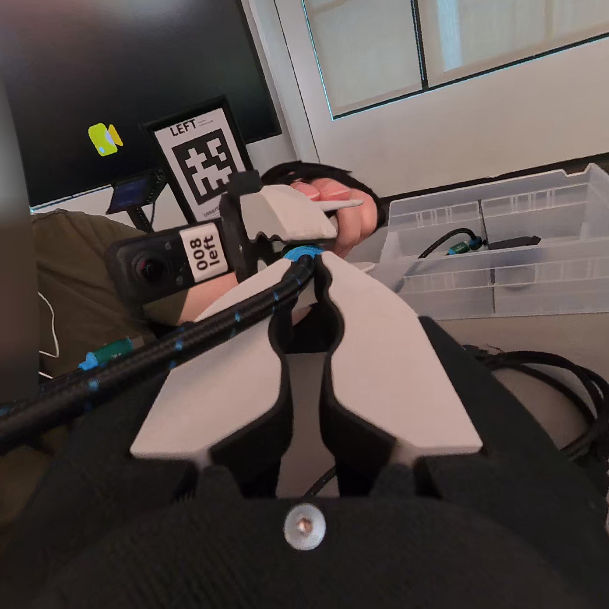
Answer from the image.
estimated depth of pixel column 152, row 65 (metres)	1.4
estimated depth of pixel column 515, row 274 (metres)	0.4
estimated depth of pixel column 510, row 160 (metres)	2.5
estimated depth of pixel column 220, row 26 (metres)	1.2
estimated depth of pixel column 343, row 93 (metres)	2.6
